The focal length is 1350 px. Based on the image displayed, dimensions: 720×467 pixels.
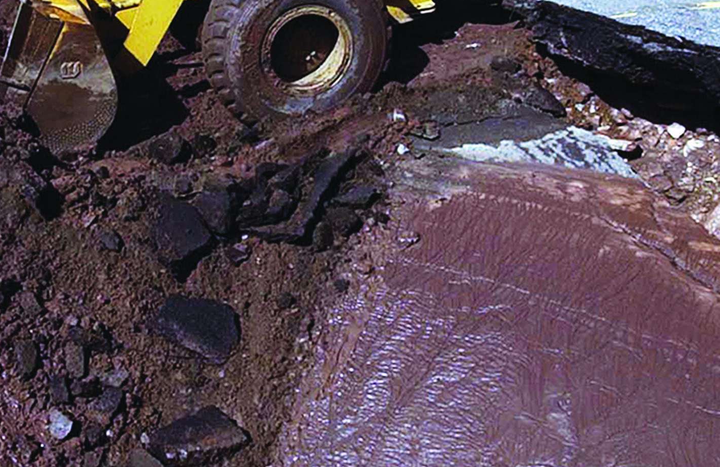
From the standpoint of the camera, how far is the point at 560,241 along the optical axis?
675 cm

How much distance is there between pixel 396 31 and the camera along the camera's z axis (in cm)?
937

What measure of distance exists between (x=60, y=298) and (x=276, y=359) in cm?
113

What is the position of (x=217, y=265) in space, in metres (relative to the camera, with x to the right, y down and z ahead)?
(-0.71, 0.16, 6.72)

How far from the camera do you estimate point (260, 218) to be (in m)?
6.91

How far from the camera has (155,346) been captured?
6.21 meters

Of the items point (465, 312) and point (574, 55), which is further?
point (574, 55)

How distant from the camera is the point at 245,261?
674cm

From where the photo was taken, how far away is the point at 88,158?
7.83 metres

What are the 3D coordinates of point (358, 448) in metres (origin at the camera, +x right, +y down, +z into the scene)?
(-0.01, 0.87, 5.58)

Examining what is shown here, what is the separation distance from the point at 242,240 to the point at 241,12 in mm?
1605

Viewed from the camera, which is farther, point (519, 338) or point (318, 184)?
point (318, 184)

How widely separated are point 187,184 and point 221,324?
124 centimetres

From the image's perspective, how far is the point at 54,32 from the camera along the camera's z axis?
757 cm

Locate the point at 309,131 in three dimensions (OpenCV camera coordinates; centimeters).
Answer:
(-30, -60, 792)

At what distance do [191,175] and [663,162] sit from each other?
8.54 feet

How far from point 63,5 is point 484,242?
9.58ft

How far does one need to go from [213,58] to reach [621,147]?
2.40 m

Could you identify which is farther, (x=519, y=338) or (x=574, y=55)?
(x=574, y=55)

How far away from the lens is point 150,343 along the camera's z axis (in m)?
6.22

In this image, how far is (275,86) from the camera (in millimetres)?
8011
